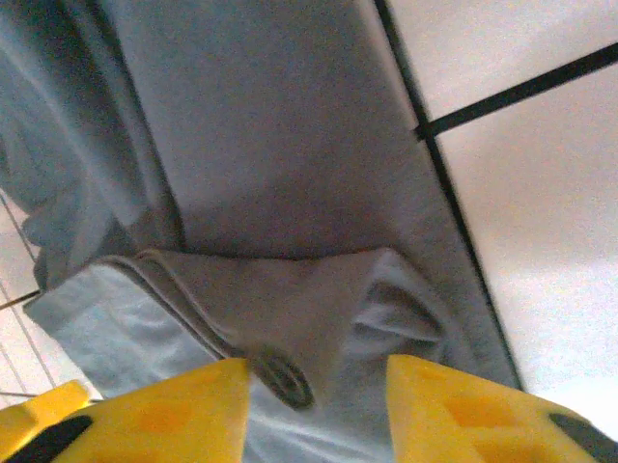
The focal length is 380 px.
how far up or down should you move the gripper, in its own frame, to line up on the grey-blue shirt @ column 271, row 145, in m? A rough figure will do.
up 0.04 metres
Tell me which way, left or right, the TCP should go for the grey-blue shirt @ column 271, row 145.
left
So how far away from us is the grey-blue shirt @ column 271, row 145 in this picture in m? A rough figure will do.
0.13 metres
